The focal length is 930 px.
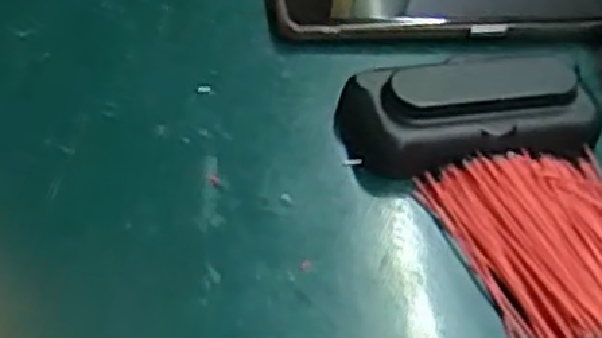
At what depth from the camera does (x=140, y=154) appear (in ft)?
1.26

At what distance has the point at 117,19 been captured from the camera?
1.419 ft

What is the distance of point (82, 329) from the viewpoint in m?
0.33

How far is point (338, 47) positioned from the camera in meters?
0.44

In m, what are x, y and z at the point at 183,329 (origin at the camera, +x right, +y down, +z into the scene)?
(-0.042, 0.057, 0.332)

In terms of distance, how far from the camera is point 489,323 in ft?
1.15

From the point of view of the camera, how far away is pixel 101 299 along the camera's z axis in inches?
13.13

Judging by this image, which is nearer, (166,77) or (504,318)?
(504,318)

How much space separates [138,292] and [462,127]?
14.9cm

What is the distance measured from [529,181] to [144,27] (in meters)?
0.19

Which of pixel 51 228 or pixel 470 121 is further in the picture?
pixel 470 121

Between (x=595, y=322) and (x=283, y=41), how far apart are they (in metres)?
0.19

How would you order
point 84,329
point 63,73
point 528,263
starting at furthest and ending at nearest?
1. point 63,73
2. point 528,263
3. point 84,329

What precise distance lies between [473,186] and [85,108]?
0.17 m

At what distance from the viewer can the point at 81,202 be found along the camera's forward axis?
1.189 ft

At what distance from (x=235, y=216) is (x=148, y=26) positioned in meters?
0.12

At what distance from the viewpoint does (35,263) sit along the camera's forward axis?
0.34 metres

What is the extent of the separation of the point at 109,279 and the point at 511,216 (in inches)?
6.20

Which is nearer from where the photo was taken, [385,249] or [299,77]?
[385,249]

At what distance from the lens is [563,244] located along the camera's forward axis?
362 mm

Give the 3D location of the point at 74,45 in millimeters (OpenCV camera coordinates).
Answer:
(-103, -56, 417)

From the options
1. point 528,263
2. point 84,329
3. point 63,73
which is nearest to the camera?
point 84,329

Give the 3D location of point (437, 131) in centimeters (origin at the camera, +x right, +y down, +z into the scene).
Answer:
(5.5, -1.5, 38.6)
